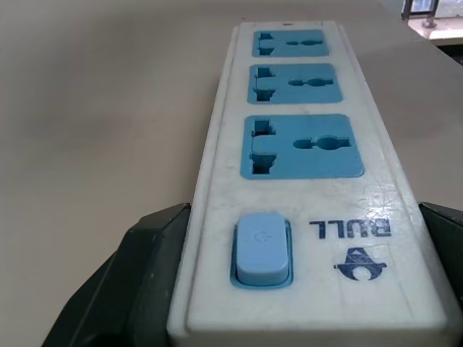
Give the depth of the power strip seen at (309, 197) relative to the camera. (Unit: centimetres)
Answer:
about 10.0 centimetres
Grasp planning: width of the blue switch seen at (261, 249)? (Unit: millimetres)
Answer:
about 12 millimetres
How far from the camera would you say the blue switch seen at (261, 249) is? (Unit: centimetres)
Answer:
about 8.2 centimetres
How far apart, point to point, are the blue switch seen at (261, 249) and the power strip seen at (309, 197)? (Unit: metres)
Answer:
about 0.023 metres
